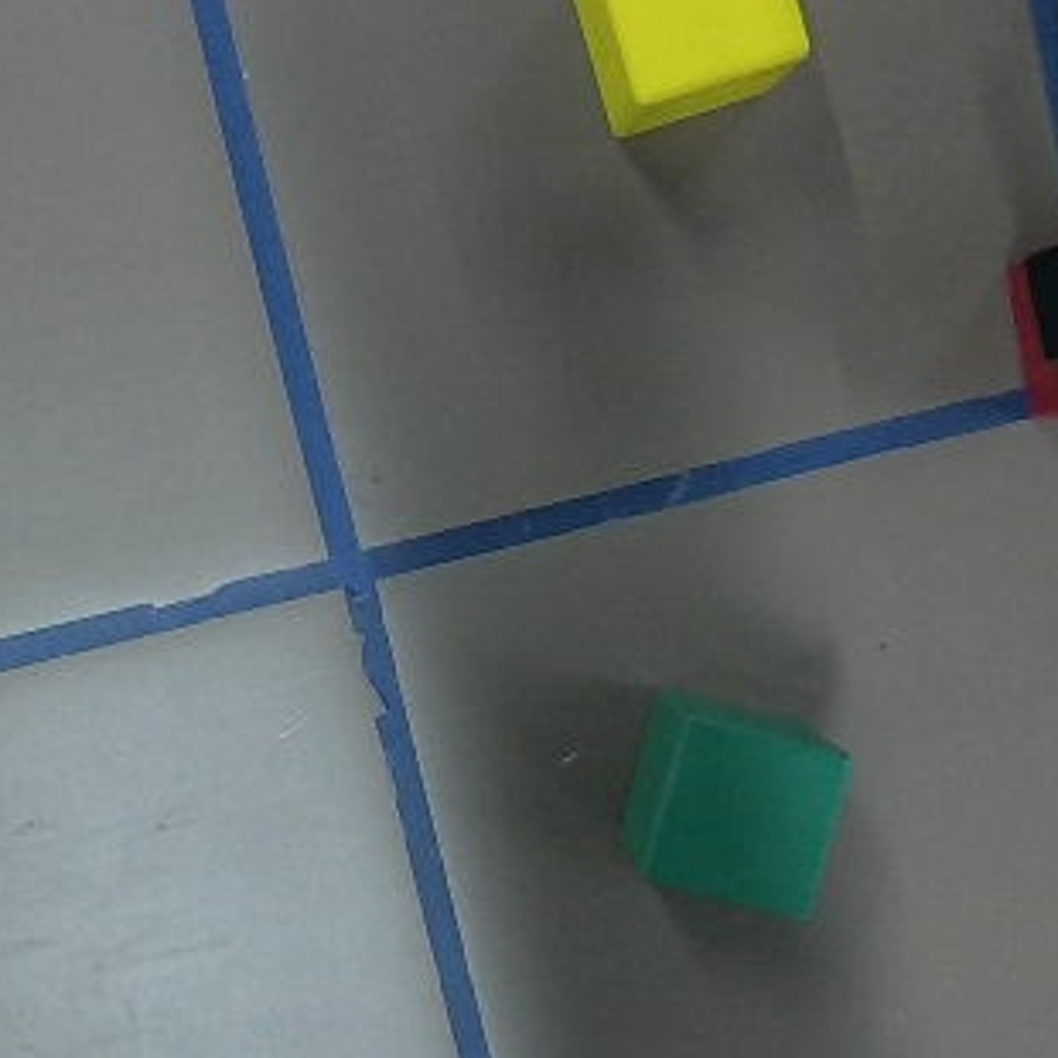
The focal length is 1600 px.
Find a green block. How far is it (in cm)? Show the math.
Location: (738, 800)
Edge pixels: (713, 895), (756, 719)
Size in the image = √((756 - 713)² + (895 - 719)²) = 181 px
Actual size ≈ 5.1 cm
Depth = focal length · actual size / size in the image = 1600 · 5.1 / 181 = 45.1 cm
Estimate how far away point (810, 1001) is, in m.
0.509
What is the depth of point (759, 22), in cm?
42.7
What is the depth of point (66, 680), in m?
0.496
